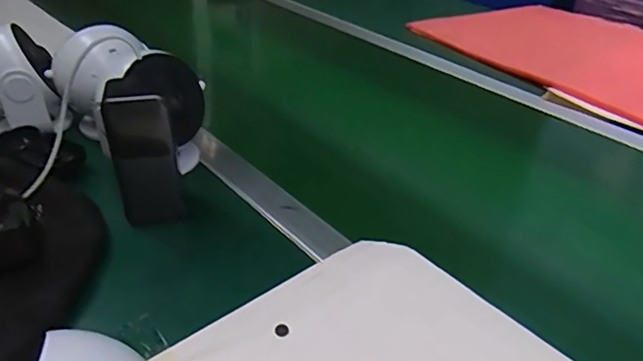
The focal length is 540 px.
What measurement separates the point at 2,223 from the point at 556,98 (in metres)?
0.717

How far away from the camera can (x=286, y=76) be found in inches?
77.45

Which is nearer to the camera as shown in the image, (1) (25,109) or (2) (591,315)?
(1) (25,109)

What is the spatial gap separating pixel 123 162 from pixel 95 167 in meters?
0.135

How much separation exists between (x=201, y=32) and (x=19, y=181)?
112.1cm

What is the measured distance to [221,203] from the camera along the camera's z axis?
537mm

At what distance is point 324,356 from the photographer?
0.392 metres

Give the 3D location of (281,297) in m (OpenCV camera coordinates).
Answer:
(-0.032, 0.095, 0.434)

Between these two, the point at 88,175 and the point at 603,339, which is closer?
the point at 88,175

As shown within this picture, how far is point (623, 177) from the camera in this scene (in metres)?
1.093

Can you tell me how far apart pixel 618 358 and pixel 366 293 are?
3.018 ft

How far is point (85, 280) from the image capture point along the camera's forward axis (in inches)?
17.38

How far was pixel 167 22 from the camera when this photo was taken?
143.7 centimetres

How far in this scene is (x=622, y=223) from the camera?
1.107m

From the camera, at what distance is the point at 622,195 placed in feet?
3.610

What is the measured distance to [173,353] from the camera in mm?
391

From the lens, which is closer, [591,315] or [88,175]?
[88,175]

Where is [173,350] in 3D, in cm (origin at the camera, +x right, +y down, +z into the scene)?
(-10.8, 12.4, 39.2)

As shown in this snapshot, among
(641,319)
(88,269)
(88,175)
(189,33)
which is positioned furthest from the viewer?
(189,33)

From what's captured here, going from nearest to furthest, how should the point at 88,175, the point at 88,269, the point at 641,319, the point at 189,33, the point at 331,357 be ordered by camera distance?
the point at 331,357, the point at 88,269, the point at 88,175, the point at 641,319, the point at 189,33

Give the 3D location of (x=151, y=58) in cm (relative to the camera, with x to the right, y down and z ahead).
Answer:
(-16.8, -12.1, 53.6)

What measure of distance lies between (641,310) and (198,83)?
0.995 metres

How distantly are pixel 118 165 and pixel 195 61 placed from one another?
116.5cm
